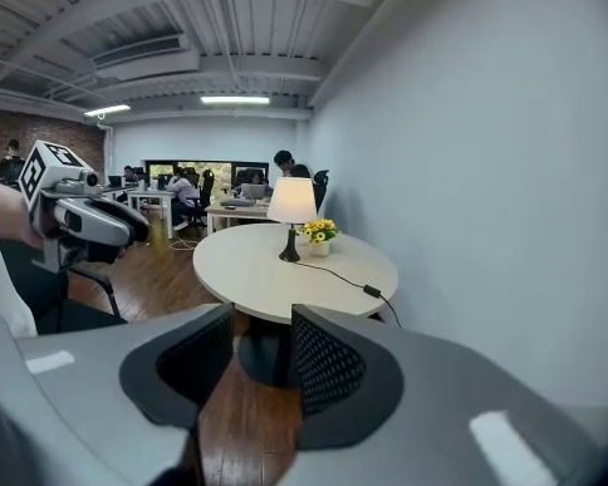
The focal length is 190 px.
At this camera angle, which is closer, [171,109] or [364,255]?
[364,255]

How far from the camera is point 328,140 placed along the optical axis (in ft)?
8.906

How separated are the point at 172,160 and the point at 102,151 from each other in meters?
2.171

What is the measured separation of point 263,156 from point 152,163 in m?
2.939

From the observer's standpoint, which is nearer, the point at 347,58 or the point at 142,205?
the point at 347,58

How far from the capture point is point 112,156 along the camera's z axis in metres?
3.147

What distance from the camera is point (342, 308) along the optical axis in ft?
1.952

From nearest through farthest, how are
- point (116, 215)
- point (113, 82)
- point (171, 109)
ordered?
point (116, 215)
point (113, 82)
point (171, 109)

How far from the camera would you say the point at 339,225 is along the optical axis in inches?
96.90

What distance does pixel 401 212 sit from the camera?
53.47 inches

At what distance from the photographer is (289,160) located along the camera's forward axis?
7.368ft

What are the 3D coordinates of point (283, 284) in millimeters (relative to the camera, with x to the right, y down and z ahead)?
(-72, 150, 681)

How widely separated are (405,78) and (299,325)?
67.59 inches

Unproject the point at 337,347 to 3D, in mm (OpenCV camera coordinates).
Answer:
(16, 46, 82)

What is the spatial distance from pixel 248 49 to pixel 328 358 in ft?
11.561

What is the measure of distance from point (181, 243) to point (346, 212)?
2383mm

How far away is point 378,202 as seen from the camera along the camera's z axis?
5.366 ft

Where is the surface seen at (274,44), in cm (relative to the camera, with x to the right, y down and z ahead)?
(-29.1, -282.8, 183.2)

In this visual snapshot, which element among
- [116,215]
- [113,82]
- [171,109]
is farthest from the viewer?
[171,109]

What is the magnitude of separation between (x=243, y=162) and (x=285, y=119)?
1.501 meters

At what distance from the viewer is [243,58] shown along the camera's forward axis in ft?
6.567

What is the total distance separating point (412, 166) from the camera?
118.4 cm

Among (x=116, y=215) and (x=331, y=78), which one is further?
(x=331, y=78)
